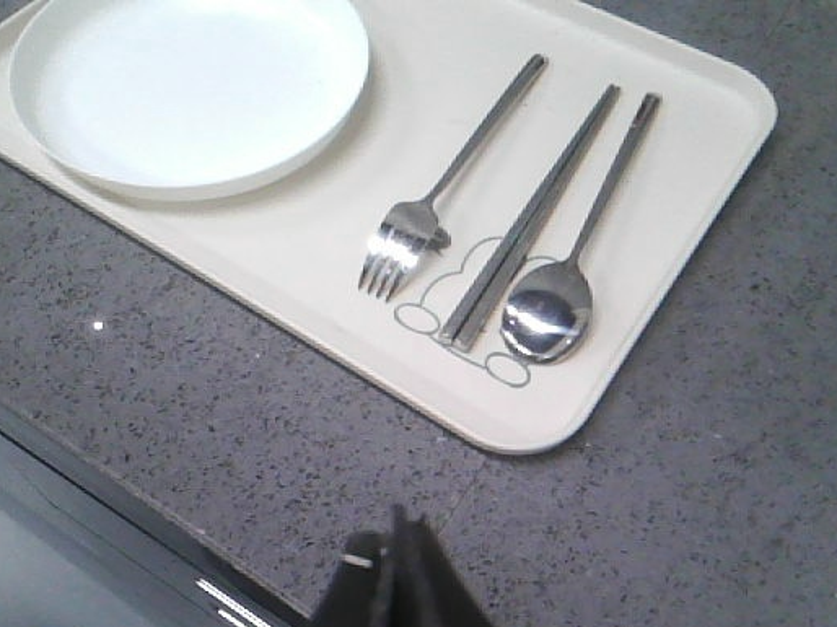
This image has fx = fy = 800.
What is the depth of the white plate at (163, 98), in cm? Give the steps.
Physical size: about 17.2 cm
Opposite edges: (13, 100), (355, 100)
Size in pixels = 355 - 13 = 342 px
Depth = focal length * physical size / size in pixels = 800 * 17.2 / 342 = 40.2 cm
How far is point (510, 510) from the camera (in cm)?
31.4
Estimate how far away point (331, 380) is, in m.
0.34
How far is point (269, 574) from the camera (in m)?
0.30
